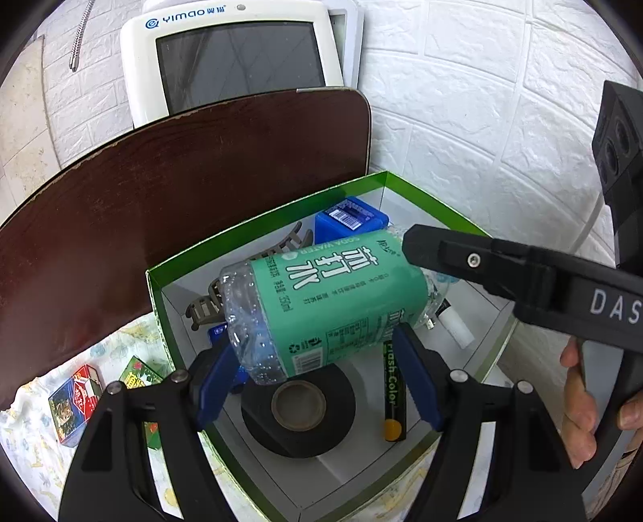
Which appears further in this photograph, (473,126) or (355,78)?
(355,78)

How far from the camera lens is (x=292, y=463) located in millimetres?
125

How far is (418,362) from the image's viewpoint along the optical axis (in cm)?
8.0

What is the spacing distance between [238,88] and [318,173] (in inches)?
4.36

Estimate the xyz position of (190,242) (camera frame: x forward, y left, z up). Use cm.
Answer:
(17.5, 10.6, 1.6)

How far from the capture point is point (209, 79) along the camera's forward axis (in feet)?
0.47

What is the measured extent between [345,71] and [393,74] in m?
0.05

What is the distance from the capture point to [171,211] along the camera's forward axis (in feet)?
0.50

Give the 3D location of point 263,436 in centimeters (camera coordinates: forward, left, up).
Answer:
(12.0, 3.6, -10.7)

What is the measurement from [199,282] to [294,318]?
13.7 centimetres

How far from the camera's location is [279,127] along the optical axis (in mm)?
168

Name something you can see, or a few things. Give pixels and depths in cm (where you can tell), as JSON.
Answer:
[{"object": "black marker", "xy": [394, 389], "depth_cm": 14.4}, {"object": "green-rimmed box", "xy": [277, 206], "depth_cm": 21.4}, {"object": "soda water bottle", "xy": [321, 304]}]

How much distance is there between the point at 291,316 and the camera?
0.298ft

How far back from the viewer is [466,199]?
20.4cm

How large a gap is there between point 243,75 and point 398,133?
6.55 inches

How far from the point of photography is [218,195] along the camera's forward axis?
6.70 inches

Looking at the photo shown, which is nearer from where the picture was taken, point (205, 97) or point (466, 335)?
point (205, 97)

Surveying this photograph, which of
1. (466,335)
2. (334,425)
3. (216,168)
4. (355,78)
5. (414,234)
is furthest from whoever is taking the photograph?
(355,78)
